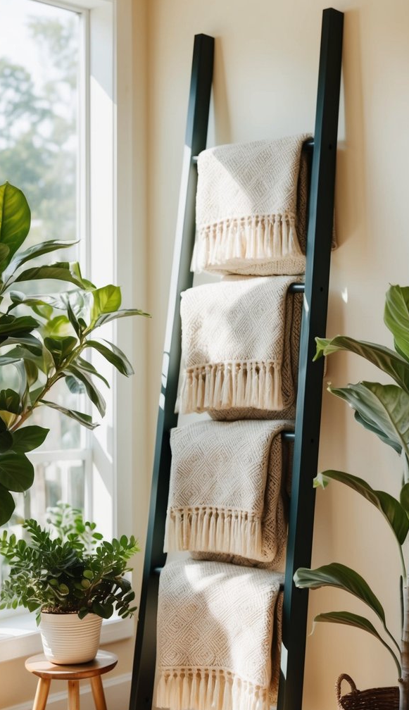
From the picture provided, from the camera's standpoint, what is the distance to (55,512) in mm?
3268

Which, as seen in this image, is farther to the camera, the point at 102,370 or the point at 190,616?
the point at 102,370

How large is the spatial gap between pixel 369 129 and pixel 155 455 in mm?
1180

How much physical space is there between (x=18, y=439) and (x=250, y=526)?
28.2 inches

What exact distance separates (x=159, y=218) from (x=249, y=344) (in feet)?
2.62

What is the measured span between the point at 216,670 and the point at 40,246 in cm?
130

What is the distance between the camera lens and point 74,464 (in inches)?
132

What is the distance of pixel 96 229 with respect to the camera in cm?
339

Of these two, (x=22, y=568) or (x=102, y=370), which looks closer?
(x=22, y=568)

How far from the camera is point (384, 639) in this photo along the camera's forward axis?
2.72m

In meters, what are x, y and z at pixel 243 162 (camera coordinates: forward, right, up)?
(2.89, 0.12, 0.57)

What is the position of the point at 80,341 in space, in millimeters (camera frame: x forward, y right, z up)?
(2596, -332, 35)

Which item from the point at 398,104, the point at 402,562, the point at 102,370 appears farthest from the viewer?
the point at 102,370

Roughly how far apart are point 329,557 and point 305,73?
4.75ft

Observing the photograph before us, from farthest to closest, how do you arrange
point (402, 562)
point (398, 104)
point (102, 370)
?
point (102, 370) > point (398, 104) > point (402, 562)

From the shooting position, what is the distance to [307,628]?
288cm

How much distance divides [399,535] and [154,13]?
206cm

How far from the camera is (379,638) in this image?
2334mm

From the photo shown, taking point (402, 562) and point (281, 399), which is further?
point (281, 399)

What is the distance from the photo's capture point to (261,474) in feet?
8.82

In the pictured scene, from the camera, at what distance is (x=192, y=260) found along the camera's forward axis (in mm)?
3051

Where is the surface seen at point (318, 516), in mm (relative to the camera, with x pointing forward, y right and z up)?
(2867, 341, -483)

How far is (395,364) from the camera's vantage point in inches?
88.9
